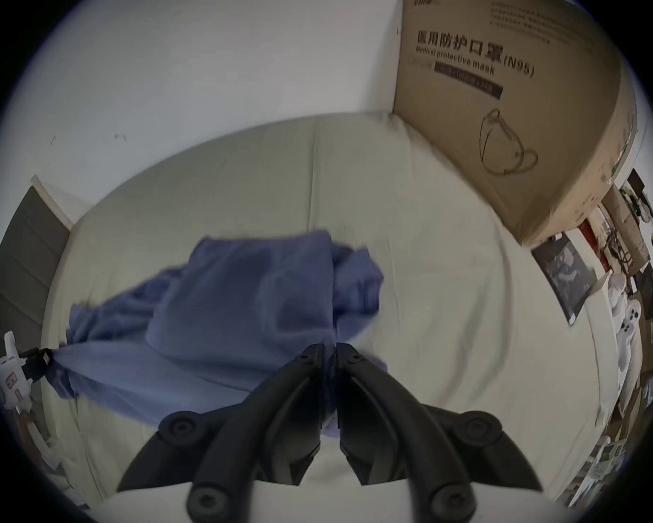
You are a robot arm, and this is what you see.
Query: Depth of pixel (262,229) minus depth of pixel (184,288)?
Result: Roughly 5.3 cm farther from the camera.
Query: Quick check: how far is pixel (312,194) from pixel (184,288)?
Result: Around 23.1 cm, point to point.
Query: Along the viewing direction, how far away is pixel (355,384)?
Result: 7.1 cm or so.
